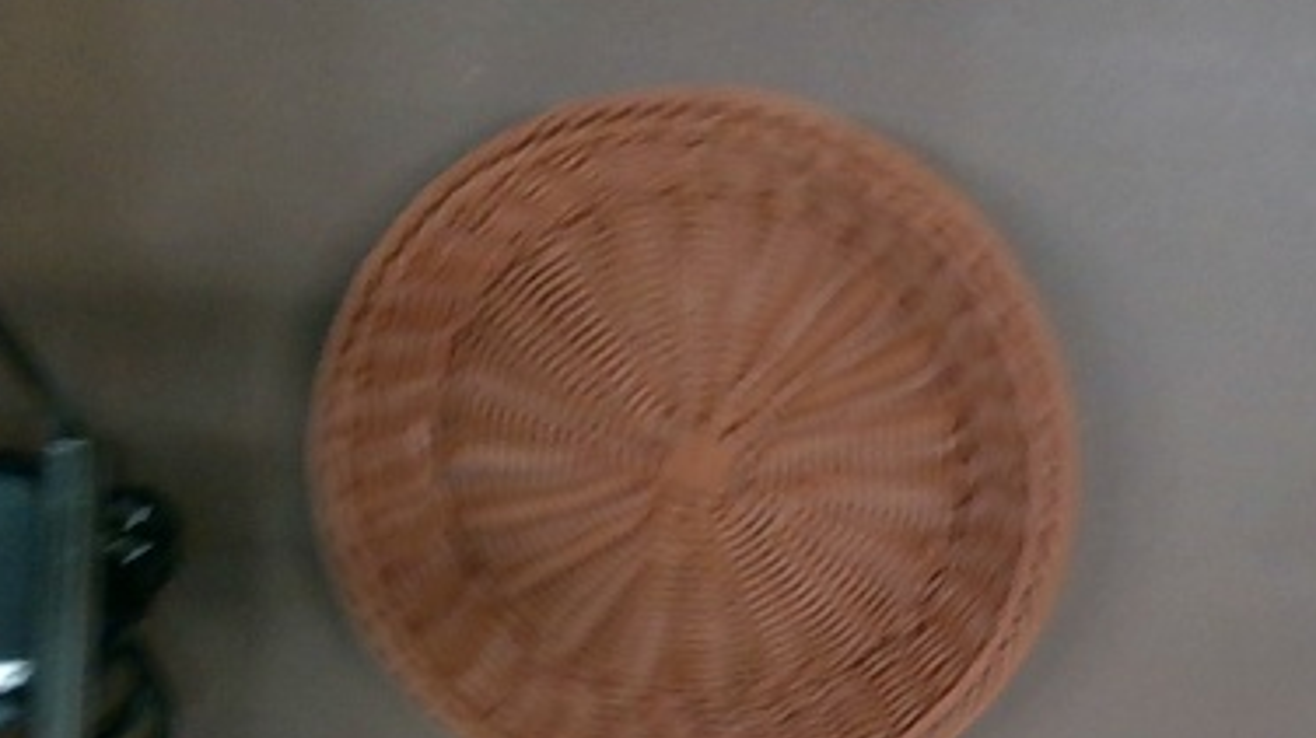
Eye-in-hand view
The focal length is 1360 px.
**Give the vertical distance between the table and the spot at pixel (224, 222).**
Roughly 0.0cm

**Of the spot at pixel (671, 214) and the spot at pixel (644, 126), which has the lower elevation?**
The spot at pixel (671, 214)

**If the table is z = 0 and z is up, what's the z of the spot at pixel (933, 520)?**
Roughly 1.5cm

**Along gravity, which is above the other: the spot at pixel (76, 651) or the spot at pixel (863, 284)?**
The spot at pixel (76, 651)

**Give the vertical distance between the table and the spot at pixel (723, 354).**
Roughly 1.5cm

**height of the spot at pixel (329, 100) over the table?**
Roughly 0.0cm

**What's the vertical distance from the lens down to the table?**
Roughly 56.0cm

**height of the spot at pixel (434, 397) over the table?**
Roughly 2.3cm

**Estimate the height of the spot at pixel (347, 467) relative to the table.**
Roughly 5.2cm

